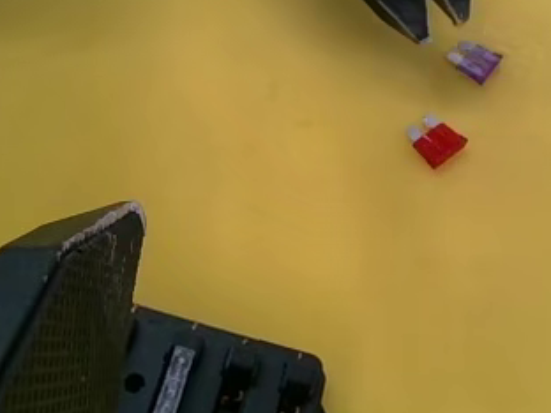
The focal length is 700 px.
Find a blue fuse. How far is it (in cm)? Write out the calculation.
Position in the image: (475, 59)
Edges: (456, 46), (493, 71)
Size in the image = sqrt((493 - 456)^2 + (71 - 46)^2) = 45 px
Physical size: about 1.8 cm
Depth = focal length * physical size / size in the image = 700 * 1.8 / 45 = 28.0 cm
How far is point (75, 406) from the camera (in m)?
0.074
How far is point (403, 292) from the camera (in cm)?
22.6
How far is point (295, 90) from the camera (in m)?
0.262
